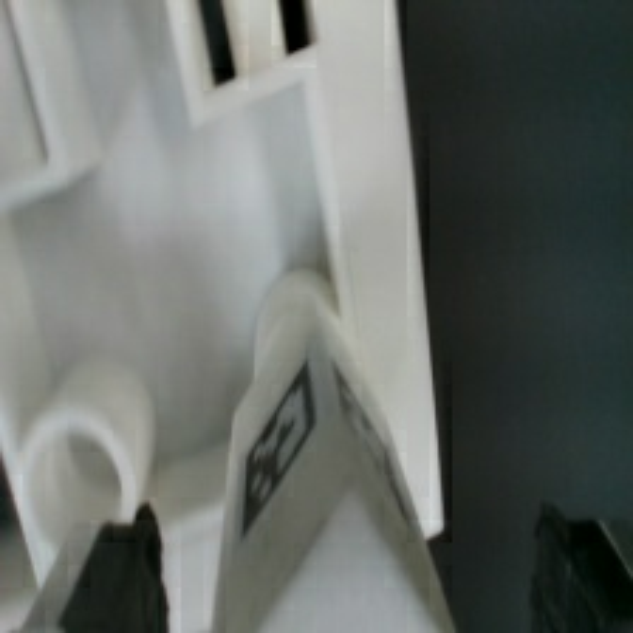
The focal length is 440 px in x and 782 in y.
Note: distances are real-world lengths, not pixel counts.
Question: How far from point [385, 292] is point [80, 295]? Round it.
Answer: ~4 inches.

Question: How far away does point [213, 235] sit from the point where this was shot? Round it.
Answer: ~6 inches.

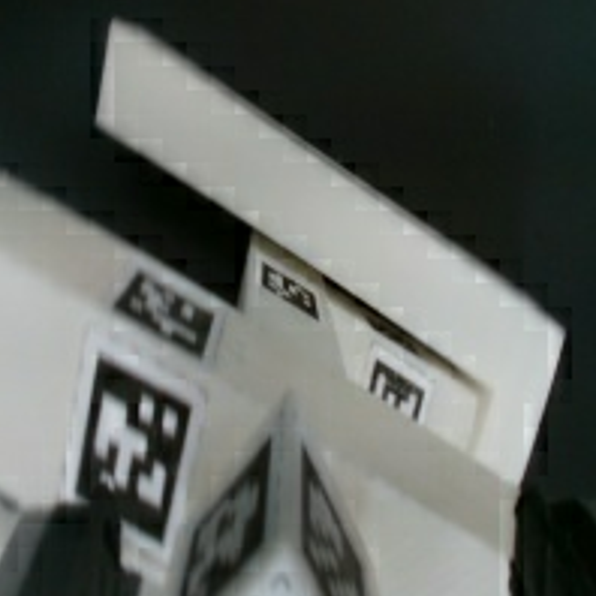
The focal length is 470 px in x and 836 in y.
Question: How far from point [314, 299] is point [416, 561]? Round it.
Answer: ~3 inches.

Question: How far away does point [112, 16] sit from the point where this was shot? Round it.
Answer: ~7 inches.

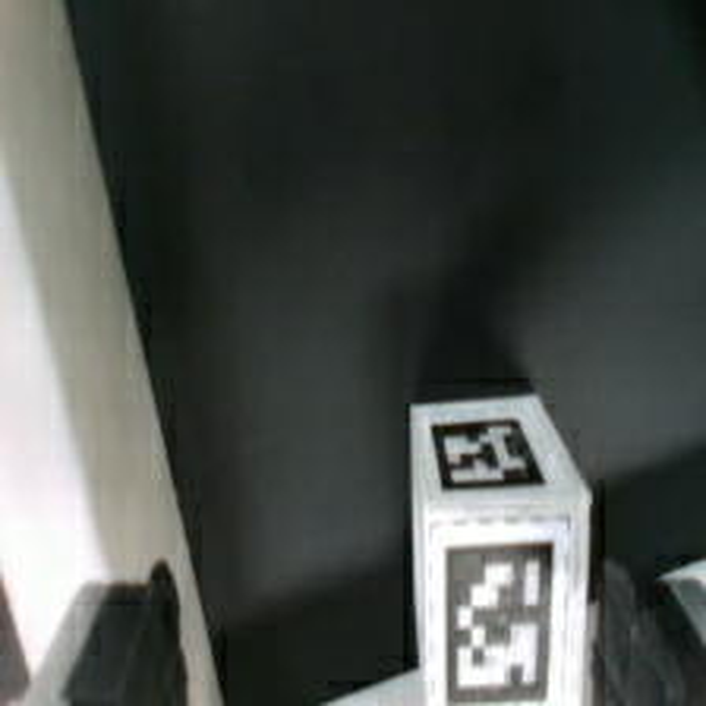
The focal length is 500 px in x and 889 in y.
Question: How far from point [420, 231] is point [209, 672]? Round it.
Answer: ~3 inches.

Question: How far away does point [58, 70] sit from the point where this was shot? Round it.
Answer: ~4 inches.

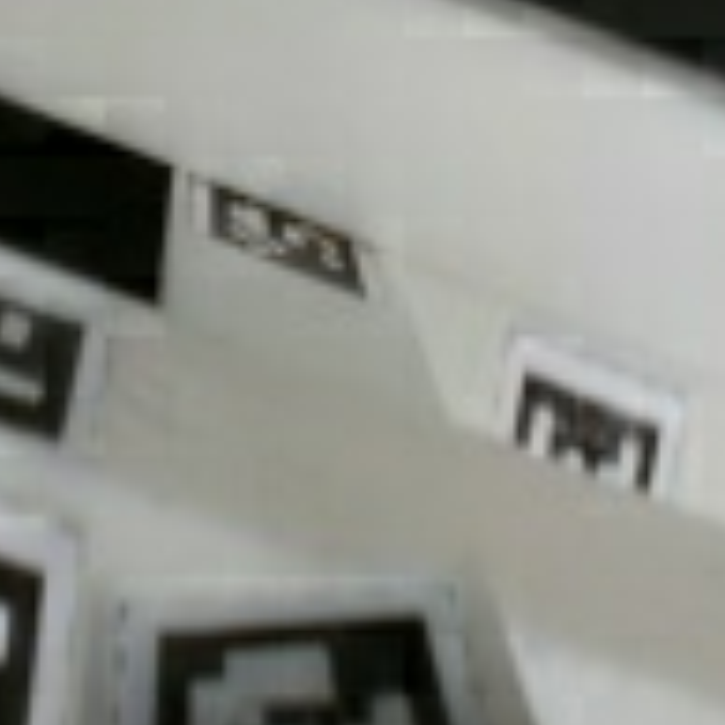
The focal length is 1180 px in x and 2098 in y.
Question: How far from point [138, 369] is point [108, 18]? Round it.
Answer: ~2 inches.

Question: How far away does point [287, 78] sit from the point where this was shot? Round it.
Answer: ~6 inches.

